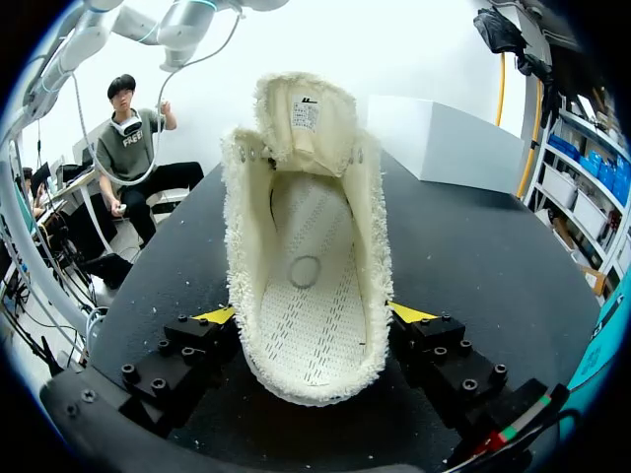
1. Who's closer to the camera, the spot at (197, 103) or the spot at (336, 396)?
Should be the spot at (336, 396).
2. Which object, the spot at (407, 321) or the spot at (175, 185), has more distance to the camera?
The spot at (175, 185), by depth.
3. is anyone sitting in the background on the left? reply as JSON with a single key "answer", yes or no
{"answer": "yes"}
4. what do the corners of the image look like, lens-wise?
black, fisheye vignetting
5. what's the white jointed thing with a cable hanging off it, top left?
a robot arm
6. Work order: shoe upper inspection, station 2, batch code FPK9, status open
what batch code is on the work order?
FPK9
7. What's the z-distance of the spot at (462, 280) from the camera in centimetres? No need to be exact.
15 centimetres, roughly.
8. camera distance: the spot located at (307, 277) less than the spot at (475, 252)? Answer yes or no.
yes
